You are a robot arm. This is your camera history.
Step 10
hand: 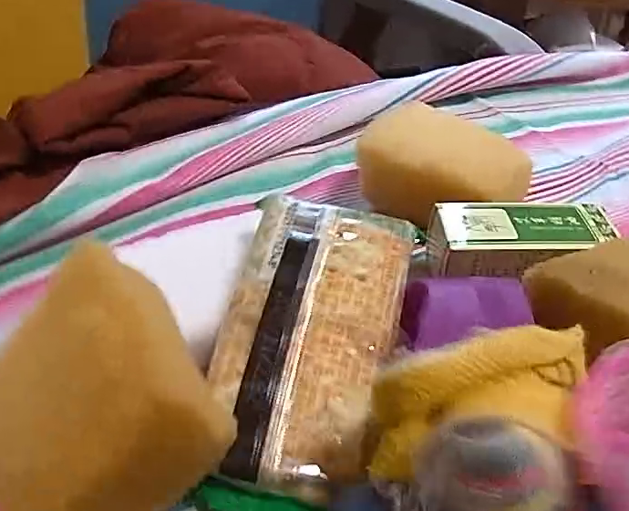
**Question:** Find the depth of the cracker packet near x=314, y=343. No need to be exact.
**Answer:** 15 centimeters

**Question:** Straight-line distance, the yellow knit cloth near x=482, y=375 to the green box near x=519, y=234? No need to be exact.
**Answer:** 10 centimeters

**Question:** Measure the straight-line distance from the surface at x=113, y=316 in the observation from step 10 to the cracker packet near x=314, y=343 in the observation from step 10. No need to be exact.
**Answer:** 6 centimeters

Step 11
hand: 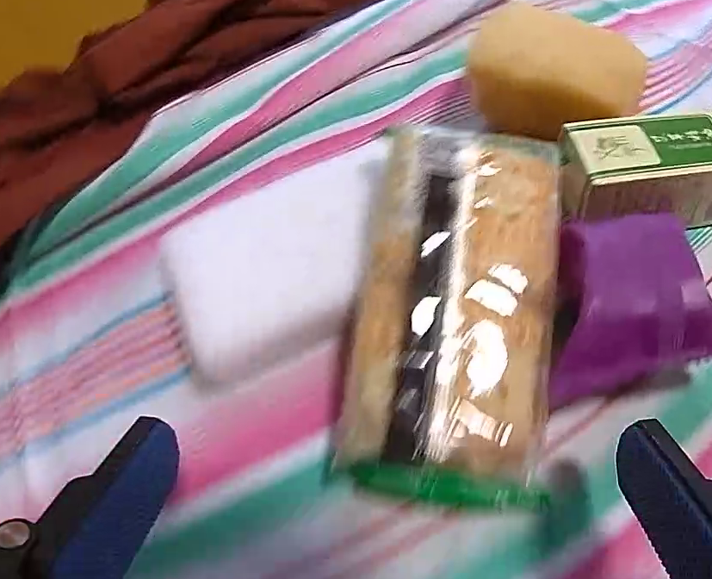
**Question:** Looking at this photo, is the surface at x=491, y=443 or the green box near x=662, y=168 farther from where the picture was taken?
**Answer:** the green box near x=662, y=168

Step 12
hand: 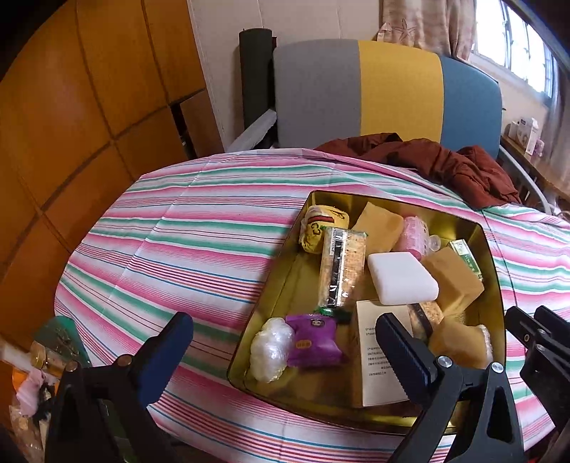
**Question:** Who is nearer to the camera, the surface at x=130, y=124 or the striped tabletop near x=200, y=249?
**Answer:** the striped tabletop near x=200, y=249

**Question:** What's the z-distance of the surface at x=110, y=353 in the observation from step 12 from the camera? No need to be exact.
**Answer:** 22 centimeters

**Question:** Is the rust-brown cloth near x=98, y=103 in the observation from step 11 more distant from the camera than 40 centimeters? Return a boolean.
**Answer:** false

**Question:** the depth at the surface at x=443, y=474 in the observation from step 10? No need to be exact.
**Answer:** 9 centimeters

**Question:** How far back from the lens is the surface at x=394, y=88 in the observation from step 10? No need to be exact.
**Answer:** 33 centimeters

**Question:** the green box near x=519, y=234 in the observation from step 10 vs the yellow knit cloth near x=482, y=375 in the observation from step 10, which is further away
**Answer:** the green box

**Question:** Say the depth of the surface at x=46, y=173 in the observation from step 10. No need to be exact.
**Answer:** 26 centimeters

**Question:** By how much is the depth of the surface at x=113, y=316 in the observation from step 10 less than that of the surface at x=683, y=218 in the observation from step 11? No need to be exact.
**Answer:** 3 centimeters

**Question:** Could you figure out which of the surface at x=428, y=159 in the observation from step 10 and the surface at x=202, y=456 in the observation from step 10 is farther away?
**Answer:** the surface at x=428, y=159 in the observation from step 10

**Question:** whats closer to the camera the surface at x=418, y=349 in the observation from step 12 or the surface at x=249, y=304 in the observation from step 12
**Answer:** the surface at x=418, y=349 in the observation from step 12

